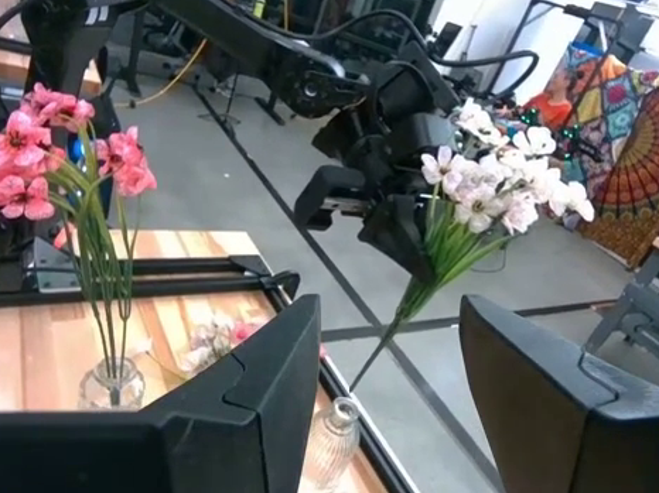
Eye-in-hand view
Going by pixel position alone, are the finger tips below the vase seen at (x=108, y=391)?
no
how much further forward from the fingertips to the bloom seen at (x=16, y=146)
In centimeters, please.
about 20.7 cm
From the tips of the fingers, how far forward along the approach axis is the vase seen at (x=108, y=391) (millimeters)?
about 239 mm
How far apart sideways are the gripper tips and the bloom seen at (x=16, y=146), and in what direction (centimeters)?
23.7 cm left
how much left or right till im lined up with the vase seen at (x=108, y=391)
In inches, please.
9.3 in left
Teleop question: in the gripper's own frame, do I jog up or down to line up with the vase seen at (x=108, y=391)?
down
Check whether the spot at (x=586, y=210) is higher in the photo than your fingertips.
yes
